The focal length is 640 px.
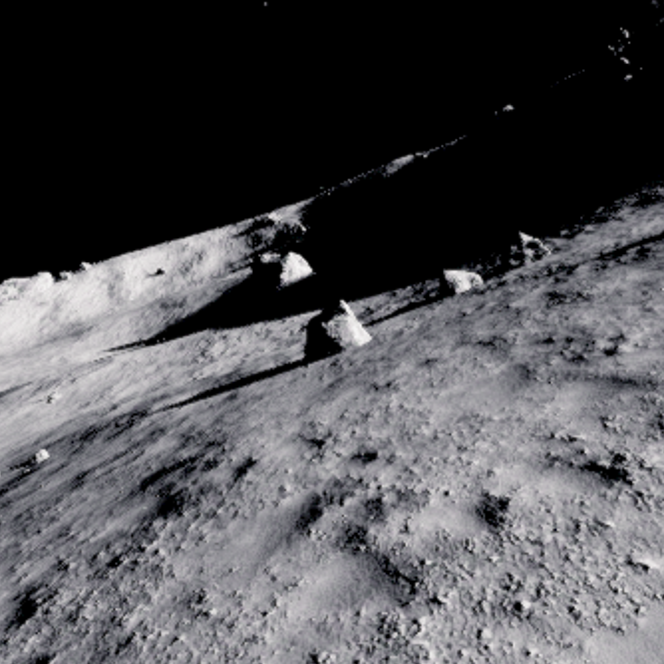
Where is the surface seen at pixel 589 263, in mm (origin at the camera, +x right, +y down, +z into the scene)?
(6151, -1755, 16331)

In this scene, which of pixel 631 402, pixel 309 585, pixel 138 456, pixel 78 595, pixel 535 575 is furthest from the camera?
pixel 138 456

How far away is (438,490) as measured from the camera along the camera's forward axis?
6.63 meters

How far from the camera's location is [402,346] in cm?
1406

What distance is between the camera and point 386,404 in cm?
1001

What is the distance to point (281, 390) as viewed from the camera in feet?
46.1

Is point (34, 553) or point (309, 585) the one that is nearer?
point (309, 585)

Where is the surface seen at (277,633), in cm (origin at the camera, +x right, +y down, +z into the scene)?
(-45, 222, 500)

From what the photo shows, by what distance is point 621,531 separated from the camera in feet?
16.7

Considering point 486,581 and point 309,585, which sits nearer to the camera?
point 486,581

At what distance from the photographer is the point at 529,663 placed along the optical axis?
13.3ft

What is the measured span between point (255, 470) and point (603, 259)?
36.7 feet

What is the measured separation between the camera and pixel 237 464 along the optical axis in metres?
9.36

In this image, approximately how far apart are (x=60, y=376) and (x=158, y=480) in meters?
34.3

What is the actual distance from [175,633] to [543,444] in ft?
13.1

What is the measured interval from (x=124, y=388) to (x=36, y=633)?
25.2 m

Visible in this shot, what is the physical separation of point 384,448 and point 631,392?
283 cm

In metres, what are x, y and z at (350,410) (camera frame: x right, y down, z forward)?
(0.22, 1.19, 10.29)

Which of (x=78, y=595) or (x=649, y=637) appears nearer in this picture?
(x=649, y=637)

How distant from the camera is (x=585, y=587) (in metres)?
4.59

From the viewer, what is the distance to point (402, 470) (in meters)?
7.37

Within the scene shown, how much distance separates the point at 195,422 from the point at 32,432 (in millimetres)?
12777

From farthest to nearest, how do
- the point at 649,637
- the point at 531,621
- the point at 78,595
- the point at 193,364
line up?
the point at 193,364 → the point at 78,595 → the point at 531,621 → the point at 649,637
